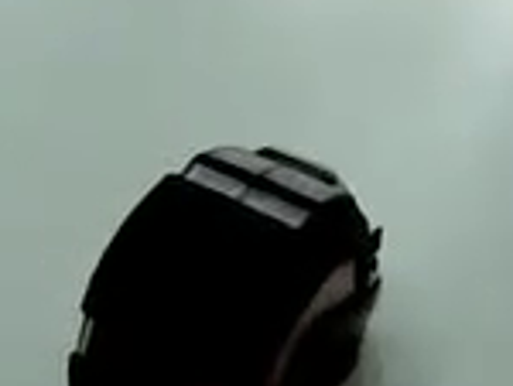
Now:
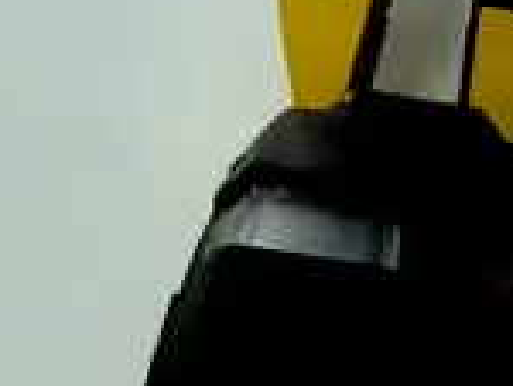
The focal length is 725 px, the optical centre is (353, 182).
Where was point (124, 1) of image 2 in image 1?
[239, 104]
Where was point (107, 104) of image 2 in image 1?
hidden
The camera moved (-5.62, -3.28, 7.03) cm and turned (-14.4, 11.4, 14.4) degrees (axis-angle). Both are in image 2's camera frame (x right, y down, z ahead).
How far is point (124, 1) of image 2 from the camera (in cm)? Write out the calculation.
In image 1: (239, 104)
Lens distortion: too large to triangulate
Depth by eye ≈ 21.7 cm
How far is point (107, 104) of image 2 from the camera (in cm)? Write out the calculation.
In image 1: hidden, so can't triangulate
Depth by eye ≈ 19.4 cm
